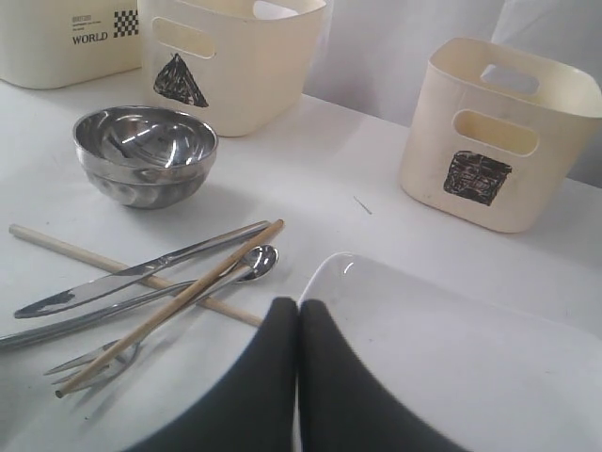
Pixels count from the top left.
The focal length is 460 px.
Given the point at (353, 307) and the point at (34, 145), the farther one from the lens is the point at (34, 145).
Relative to the camera, the point at (492, 14) is deeper than the point at (343, 417) by 22.8 inches.
Measured from the camera, the point at (196, 129) is 17.5 inches away.
Along the camera's viewing axis, the point at (237, 124) is 22.6 inches out.
The point at (34, 145) lies at a distance from the point at (353, 307) of about 14.8 inches.
The estimated distance from the point at (343, 417) to the point at (196, 129) is 16.0 inches.
Seen from the camera, the point at (185, 24) lies at a depth of 19.6 inches.
